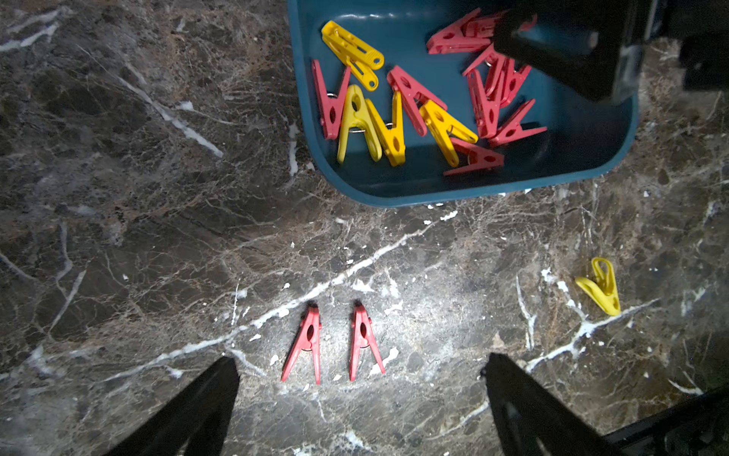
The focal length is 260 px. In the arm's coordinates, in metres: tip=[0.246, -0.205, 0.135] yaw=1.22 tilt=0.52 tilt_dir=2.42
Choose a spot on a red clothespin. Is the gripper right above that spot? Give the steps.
Red clothespin: at (307, 341)
Spot straight below the gripper: (329, 288)
Gap right in the image ≈ -0.018 m
Gap up in the image ≈ -0.035 m
Image right, in the arm's axes = (cos(yaw), sin(yaw)) = (cos(1.22), sin(1.22)) = (0.344, 0.939)
Image up, in the arm's axes = (-sin(yaw), cos(yaw)) = (-0.939, 0.344)
Move = gap right · image right + gap up · image up = -0.018 · (0.344, 0.939) + (-0.035) · (-0.939, 0.344) = (0.027, -0.029) m
Goal = tip + move = (0.246, -0.205) + (0.027, -0.029) = (0.273, -0.234) m
Length of the move = √(0.027² + (-0.029)²) = 0.040 m
Lined up (within 0.02 m)? 0.040 ≥ 0.02, so no
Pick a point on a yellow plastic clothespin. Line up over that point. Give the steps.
Yellow plastic clothespin: at (603, 290)
Spot straight below the gripper: (329, 288)
Gap right in the image ≈ 0.276 m
Gap up in the image ≈ -0.014 m
Image right, in the arm's axes = (cos(yaw), sin(yaw)) = (cos(1.22), sin(1.22)) = (0.344, 0.939)
Image up, in the arm's axes = (-sin(yaw), cos(yaw)) = (-0.939, 0.344)
Move = gap right · image right + gap up · image up = 0.276 · (0.344, 0.939) + (-0.014) · (-0.939, 0.344) = (0.108, 0.254) m
Goal = tip + move = (0.246, -0.205) + (0.108, 0.254) = (0.354, 0.049) m
Length of the move = √(0.108² + 0.254²) = 0.276 m
Lined up already (within 0.02 m)? 0.276 ≥ 0.02, so no
